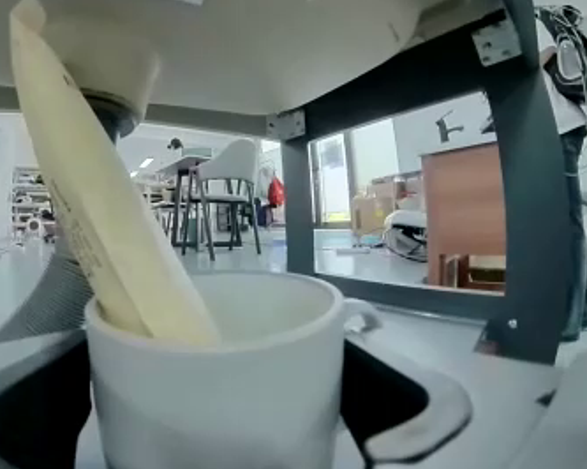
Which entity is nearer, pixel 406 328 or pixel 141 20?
pixel 141 20

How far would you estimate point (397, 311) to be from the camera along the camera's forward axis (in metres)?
0.341

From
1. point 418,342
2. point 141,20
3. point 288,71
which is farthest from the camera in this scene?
point 418,342

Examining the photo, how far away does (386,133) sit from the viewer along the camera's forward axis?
4.186m

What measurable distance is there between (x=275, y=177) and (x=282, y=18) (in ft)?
18.280

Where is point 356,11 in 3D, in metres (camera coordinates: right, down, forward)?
(0.048, -0.133, 0.136)

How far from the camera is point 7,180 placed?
3006mm

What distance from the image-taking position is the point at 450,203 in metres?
0.900

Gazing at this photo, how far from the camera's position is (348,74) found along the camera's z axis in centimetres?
21.6

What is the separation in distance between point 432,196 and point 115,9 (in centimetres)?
104.2

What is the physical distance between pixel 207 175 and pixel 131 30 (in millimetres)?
1577

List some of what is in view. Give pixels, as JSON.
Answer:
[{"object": "cup", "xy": [214, 424]}, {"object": "packet", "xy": [103, 194]}]

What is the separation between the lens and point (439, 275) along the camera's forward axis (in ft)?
3.083

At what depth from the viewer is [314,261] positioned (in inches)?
17.73

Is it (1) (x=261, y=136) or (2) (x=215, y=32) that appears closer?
(2) (x=215, y=32)

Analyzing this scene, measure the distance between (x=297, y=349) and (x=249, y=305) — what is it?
1.56 inches

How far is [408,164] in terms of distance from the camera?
3657 mm

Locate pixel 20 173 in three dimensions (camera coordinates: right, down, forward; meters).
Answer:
(-5.419, -1.140, 3.441)
